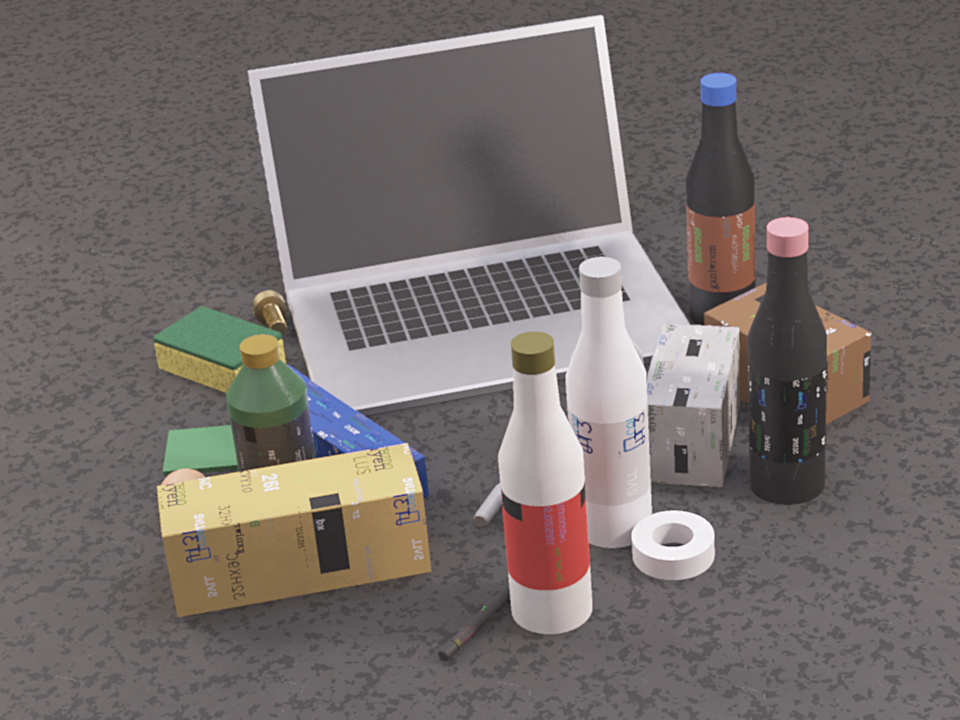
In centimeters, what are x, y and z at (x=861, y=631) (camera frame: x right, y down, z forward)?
(27.4, 19.5, 147.3)

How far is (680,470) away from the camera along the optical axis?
1637 mm

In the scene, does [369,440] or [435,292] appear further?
[435,292]

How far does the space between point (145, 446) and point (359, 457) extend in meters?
0.263

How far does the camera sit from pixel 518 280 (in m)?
1.926

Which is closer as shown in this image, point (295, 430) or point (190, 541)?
point (190, 541)

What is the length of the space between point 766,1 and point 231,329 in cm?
96.1

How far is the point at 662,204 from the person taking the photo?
6.770 ft

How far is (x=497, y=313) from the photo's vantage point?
6.162 ft

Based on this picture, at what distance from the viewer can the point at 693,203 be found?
179.3cm

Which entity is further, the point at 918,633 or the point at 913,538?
the point at 913,538

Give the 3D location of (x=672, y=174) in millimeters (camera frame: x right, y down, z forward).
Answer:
(199, -192, 2119)

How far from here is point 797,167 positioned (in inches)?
83.10

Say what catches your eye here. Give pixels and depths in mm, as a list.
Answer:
- bottle (787, 376): 1549 mm
- bolt (270, 310): 1894 mm

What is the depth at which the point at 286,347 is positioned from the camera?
1.879m

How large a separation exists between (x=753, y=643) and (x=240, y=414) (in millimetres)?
439

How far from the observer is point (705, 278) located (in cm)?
182.3

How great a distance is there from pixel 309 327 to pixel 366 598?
1.311ft
